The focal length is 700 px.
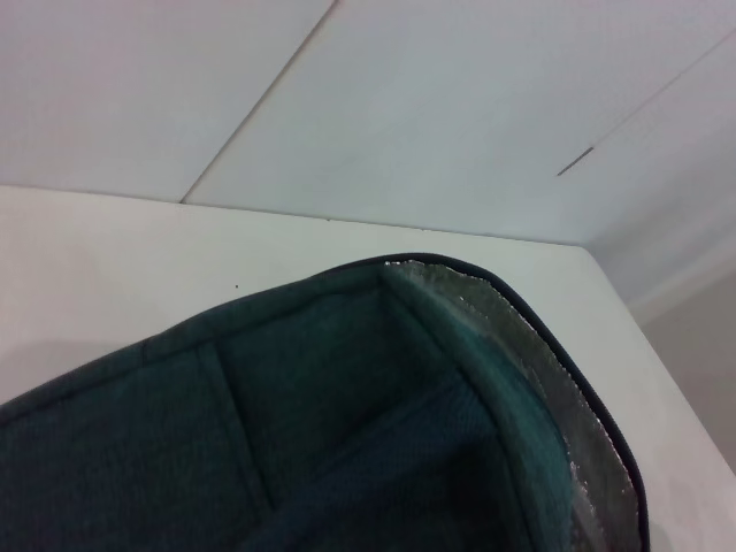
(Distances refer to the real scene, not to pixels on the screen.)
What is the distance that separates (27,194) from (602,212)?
64.9cm

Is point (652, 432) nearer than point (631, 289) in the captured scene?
Yes

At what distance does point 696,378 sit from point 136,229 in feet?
4.36

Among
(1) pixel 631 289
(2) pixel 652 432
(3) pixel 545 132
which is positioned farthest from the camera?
(1) pixel 631 289

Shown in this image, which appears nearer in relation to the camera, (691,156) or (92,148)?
(92,148)

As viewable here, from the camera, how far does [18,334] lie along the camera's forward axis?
0.35 metres

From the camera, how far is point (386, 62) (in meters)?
0.44

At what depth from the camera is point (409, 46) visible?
1.423 ft

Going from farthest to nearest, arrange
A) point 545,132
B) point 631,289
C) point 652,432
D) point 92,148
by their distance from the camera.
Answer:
point 631,289 → point 652,432 → point 545,132 → point 92,148

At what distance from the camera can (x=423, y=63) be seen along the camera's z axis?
0.45m

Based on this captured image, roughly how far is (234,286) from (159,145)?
0.10m

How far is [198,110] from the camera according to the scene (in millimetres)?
409

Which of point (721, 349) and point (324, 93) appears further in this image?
point (721, 349)

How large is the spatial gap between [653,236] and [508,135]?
530mm

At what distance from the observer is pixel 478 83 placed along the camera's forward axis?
1.632 ft

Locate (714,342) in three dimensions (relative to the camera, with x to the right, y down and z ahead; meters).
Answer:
(0.714, 0.128, 1.428)

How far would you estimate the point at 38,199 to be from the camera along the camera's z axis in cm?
40.5

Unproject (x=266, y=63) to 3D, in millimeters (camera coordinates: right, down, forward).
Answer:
(-53, -122, 398)

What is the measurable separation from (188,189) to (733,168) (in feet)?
2.36

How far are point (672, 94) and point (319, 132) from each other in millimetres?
356

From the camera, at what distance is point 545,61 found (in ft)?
1.66

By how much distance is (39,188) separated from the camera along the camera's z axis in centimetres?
40.9

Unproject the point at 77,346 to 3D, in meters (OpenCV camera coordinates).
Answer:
(-0.147, 0.035, 0.366)
